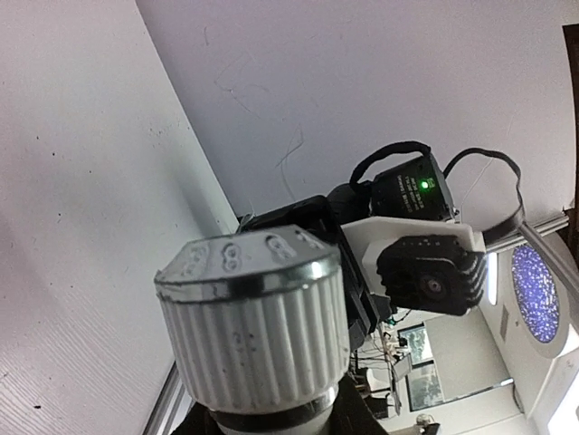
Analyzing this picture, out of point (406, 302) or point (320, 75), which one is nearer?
point (406, 302)

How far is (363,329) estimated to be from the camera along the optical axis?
0.572ft

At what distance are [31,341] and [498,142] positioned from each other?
91.9cm

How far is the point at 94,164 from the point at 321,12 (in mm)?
526

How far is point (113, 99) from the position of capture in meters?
0.430

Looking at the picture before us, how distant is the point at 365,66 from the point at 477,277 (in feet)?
1.941

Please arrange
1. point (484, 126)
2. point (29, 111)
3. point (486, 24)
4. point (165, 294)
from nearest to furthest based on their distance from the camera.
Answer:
1. point (165, 294)
2. point (29, 111)
3. point (486, 24)
4. point (484, 126)

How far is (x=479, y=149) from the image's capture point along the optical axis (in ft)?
2.056

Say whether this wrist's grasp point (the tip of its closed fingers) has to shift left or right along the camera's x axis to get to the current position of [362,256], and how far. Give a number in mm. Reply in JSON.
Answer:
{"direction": "right", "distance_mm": 48}

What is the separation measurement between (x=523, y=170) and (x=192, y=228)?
81.0 cm

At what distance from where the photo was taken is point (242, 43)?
0.601m

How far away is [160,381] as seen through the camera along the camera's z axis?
36.0 cm

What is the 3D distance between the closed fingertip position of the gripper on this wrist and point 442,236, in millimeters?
95

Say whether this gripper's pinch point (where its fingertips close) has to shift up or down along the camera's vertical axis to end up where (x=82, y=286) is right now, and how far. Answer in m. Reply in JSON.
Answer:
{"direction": "down", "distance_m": 0.035}

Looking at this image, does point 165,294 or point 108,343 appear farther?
point 108,343

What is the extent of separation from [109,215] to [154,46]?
43.3 centimetres

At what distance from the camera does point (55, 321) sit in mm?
251

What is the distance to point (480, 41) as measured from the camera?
1.684 ft

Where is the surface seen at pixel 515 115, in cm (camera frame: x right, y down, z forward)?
(56.3, -23.2, 57.1)

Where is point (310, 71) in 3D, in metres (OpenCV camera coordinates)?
(0.062, -0.302, 0.614)

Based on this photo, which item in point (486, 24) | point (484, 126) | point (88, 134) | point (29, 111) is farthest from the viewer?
point (484, 126)

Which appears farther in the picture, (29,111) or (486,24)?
(486,24)

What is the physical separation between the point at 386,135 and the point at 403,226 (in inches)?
21.91

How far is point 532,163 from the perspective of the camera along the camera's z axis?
612mm

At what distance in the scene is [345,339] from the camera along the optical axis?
6.2 centimetres

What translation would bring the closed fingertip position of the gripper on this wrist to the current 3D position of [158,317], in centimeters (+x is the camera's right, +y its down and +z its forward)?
(-17.9, 10.2, 31.3)

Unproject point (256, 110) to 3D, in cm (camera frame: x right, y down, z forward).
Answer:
(-5.7, -22.8, 66.6)
